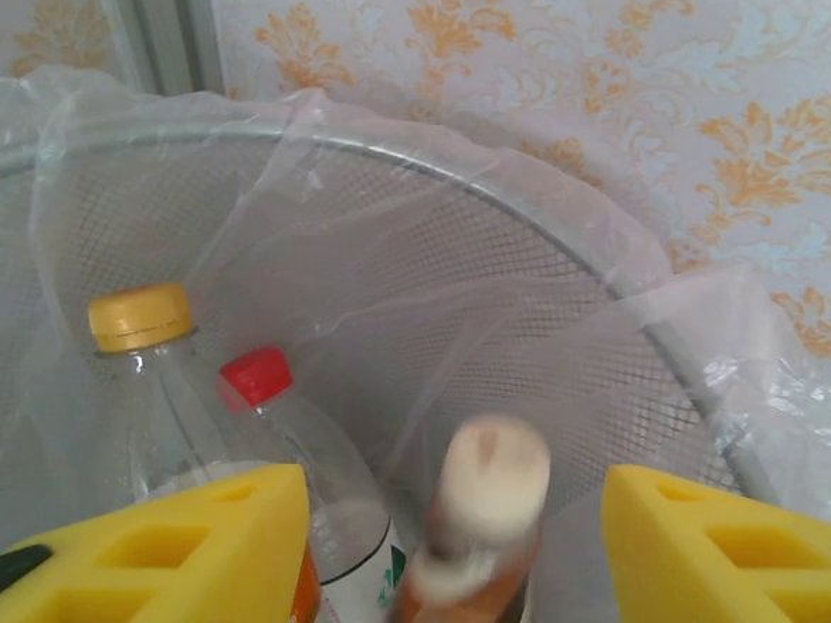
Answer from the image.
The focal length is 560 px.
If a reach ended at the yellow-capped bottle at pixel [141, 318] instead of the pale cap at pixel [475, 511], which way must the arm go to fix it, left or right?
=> right
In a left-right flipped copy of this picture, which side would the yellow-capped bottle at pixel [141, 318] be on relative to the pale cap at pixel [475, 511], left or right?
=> right
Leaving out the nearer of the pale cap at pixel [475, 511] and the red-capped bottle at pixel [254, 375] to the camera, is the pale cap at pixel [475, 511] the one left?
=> no
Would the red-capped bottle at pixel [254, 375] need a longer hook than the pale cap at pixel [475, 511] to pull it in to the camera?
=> yes
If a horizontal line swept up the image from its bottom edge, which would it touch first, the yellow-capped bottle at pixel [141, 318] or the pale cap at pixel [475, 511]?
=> the pale cap
